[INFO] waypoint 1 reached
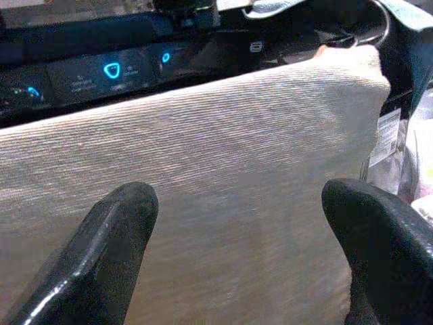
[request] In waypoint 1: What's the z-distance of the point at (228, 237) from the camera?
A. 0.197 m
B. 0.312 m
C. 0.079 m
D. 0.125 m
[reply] A. 0.197 m
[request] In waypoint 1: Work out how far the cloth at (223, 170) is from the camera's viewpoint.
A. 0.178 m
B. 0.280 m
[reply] A. 0.178 m
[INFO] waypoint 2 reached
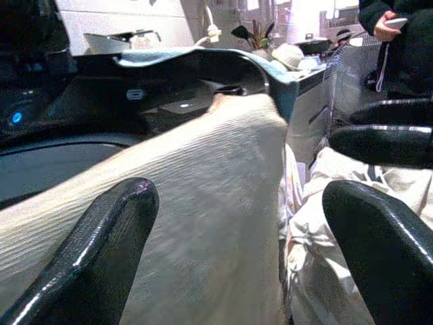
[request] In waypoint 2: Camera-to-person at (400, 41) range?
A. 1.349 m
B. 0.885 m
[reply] B. 0.885 m
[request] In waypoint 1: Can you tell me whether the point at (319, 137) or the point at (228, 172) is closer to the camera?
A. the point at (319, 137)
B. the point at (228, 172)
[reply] B. the point at (228, 172)
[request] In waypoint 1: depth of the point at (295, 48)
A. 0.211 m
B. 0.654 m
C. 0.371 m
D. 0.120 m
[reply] C. 0.371 m
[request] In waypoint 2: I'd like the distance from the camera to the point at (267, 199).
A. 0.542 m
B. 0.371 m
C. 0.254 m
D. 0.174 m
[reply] C. 0.254 m
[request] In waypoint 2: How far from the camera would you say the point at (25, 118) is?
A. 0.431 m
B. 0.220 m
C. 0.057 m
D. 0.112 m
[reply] A. 0.431 m
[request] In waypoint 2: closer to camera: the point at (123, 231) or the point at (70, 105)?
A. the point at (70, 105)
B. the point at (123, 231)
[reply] B. the point at (123, 231)
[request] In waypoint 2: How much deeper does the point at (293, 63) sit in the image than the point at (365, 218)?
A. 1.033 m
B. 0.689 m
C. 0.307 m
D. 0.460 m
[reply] A. 1.033 m
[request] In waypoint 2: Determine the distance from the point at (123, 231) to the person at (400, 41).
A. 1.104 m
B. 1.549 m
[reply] A. 1.104 m
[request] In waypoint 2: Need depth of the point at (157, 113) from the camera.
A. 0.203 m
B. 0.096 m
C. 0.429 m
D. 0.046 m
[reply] C. 0.429 m
